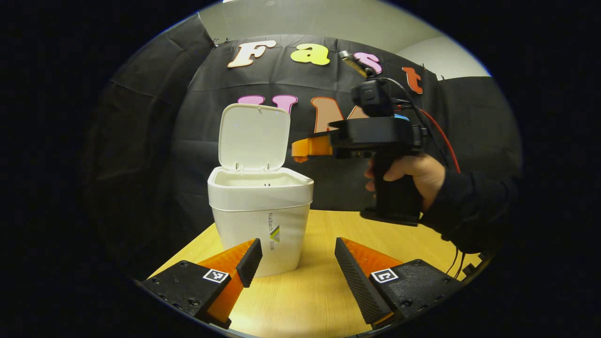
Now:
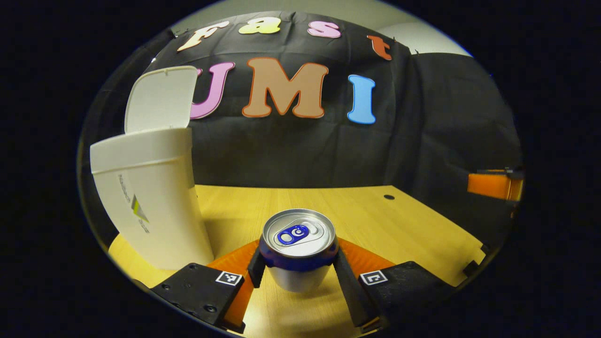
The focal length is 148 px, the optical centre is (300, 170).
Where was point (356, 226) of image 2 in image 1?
[394, 239]
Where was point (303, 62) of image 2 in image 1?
[354, 104]
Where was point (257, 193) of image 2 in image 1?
[316, 214]
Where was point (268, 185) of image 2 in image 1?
[323, 207]
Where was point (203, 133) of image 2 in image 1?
hidden
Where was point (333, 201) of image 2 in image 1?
[376, 221]
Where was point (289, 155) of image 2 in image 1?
[343, 184]
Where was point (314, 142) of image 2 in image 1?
[363, 174]
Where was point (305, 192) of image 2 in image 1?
[353, 214]
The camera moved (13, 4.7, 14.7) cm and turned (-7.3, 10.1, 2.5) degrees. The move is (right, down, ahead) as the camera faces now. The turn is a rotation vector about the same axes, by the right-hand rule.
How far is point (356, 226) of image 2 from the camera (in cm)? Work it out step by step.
Match in image 1: (394, 239)
Lens distortion: too large to triangulate
Depth by eye: about 37.6 cm
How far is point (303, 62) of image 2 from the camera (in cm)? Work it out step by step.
Match in image 1: (354, 104)
Lens distortion: too large to triangulate
Depth by eye: about 45.5 cm
